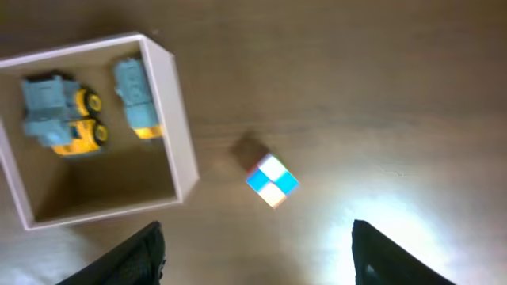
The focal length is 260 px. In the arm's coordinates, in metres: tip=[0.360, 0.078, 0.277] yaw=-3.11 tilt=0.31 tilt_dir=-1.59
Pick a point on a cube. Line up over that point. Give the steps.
Cube: pixel (270, 179)
Going straight down, the gripper lands at: (249, 141)
Offset right in the image ≈ 0.028 m
Offset up in the image ≈ -0.044 m
Image right, in the arm's axes = (cos(yaw), sin(yaw)) = (cos(-3.11), sin(-3.11)) = (-1.000, -0.032)
Image up, in the arm's axes = (-sin(yaw), cos(yaw)) = (0.032, -1.000)
Move = offset right × image right + offset up × image up = 0.028 × (-1.000, -0.032) + (-0.044) × (0.032, -1.000) = (-0.029, 0.043) m
Goal = tip + move = (0.360, 0.078) + (-0.029, 0.043) = (0.331, 0.121) m
Distance to move = √((-0.029)² + 0.043²) = 0.052 m
Already lined up (within 0.02 m)? 0.052 ≥ 0.02, so no
